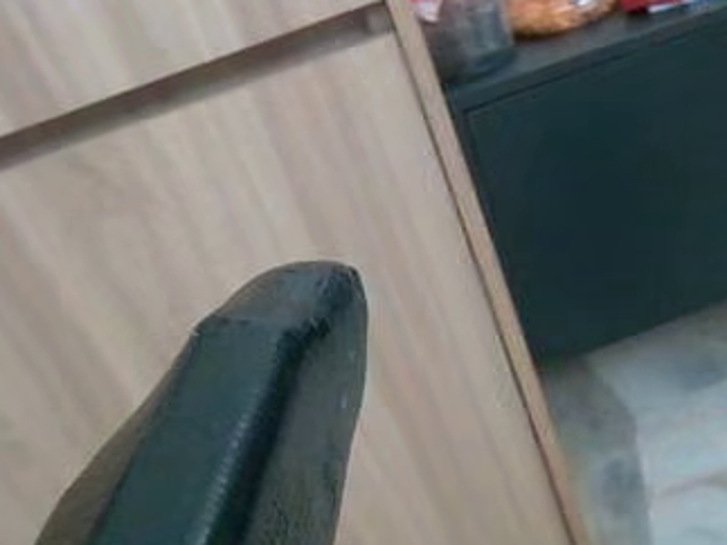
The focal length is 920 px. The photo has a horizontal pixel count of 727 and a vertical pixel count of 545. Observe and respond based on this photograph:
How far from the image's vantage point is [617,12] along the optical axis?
2.749 feet

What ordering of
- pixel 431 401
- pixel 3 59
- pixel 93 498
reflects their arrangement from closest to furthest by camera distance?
pixel 93 498, pixel 3 59, pixel 431 401

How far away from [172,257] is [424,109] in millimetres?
202

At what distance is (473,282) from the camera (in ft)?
2.297

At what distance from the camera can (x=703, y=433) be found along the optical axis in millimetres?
1070

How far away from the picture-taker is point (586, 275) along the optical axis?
88.9cm

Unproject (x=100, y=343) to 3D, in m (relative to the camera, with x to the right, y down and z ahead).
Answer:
(-0.184, 0.049, 0.690)

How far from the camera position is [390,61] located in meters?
0.604

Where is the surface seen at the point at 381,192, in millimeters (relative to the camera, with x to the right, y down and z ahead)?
(14, -57, 652)

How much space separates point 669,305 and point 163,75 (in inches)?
22.34

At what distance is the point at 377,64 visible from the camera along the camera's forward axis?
603 mm

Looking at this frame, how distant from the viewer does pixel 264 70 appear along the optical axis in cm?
60.1

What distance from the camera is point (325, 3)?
580mm

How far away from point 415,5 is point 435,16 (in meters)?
0.020

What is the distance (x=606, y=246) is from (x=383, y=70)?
36.6 cm

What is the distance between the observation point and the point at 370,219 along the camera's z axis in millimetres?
661

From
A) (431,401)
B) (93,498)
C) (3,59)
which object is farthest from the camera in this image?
(431,401)

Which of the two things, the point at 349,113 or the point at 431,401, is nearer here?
the point at 349,113

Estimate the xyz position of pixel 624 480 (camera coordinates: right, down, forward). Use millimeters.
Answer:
(306, 244, 1057)

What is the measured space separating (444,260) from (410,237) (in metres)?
0.034

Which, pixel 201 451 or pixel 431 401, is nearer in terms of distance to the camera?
pixel 201 451

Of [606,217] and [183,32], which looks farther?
[606,217]

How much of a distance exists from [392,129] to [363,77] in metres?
0.042
